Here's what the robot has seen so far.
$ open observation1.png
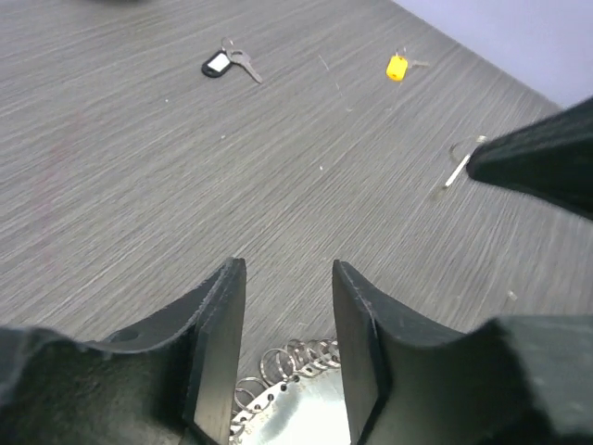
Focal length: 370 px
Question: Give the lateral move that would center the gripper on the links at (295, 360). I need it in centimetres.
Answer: 0.2 centimeters right.

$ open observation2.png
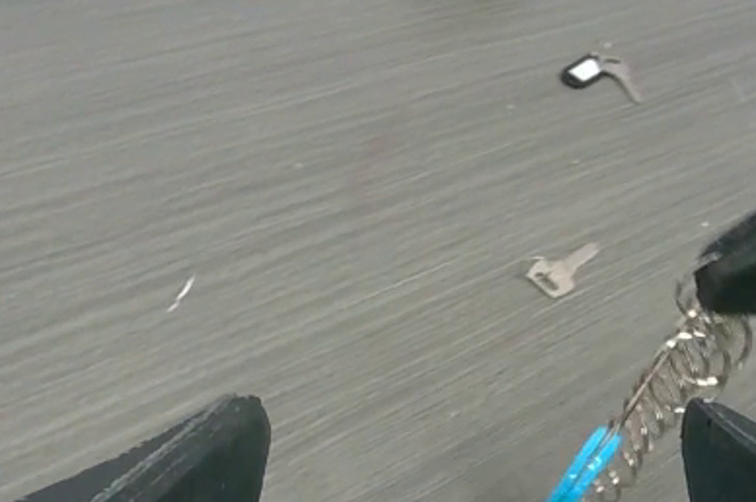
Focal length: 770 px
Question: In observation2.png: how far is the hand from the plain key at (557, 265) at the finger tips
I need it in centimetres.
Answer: About 28.9 centimeters.

